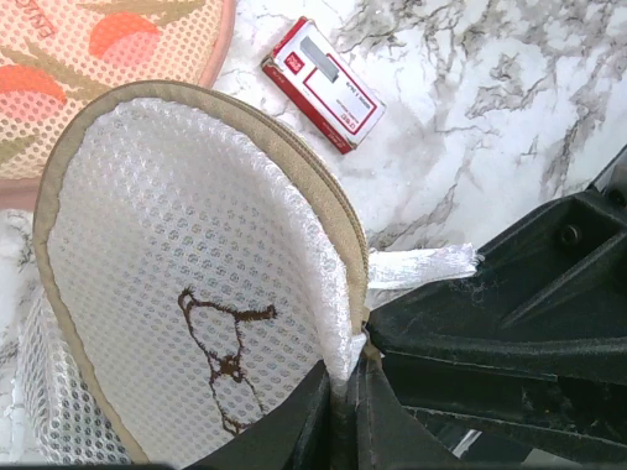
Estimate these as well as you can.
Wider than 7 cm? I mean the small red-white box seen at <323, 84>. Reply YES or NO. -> NO
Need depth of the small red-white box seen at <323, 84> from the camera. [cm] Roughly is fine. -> 31 cm
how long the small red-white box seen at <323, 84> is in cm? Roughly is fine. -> 7 cm
